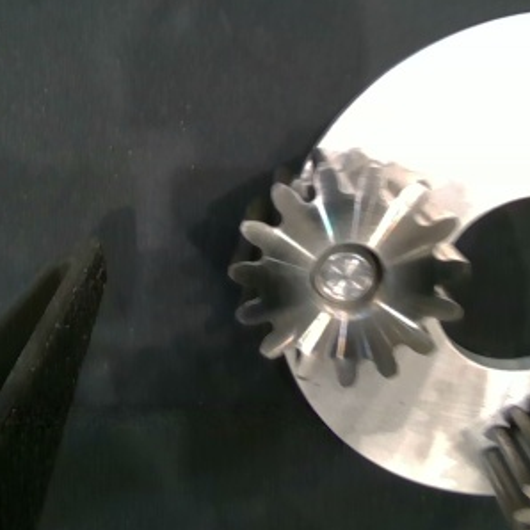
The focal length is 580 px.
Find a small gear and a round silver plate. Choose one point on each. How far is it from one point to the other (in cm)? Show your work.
Small gear: pixel (356, 251), depth: about 12.2 cm
Round silver plate: pixel (498, 111), depth: about 14.0 cm
Offset in the image plane: about 5.1 cm
Depth offset = 14.0 - 12.2 = 1.8 cm
Total distance = sqrt(offset in the image plane^2 + depth offset^2) = sqrt(5.1^2 + 1.8^2) = 5.4 cm
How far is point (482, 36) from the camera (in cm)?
13.4
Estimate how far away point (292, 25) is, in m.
0.143
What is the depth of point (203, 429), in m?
0.184
